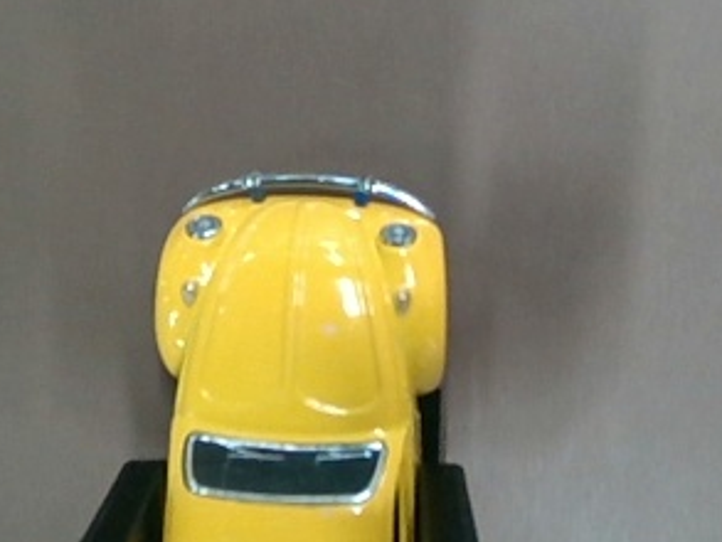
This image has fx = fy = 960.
The distance from the camera to the point at [259, 158] exceeds that to the point at [255, 282] by 1 inch.
Seen from the camera, the point at [693, 52] lies at a depth of 6 inches.
Looking through the camera, the point at [693, 222] is about 6 inches away.
The point at [220, 291] has a depth from the camera of 6 inches.
The camera sees the point at [166, 489] at a depth of 6 inches.
